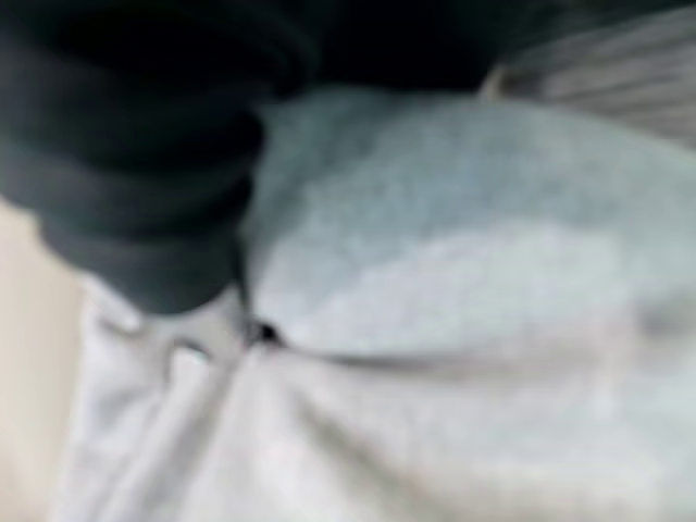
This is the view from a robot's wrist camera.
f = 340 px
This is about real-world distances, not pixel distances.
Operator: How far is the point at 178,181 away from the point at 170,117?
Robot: 1.1 centimeters
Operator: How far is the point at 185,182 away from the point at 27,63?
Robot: 4.1 centimeters
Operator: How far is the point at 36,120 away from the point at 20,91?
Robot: 0.6 centimeters
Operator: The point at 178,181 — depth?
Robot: 6.9 centimeters
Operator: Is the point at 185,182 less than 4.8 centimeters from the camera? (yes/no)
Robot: No
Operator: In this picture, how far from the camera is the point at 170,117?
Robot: 6.4 centimeters
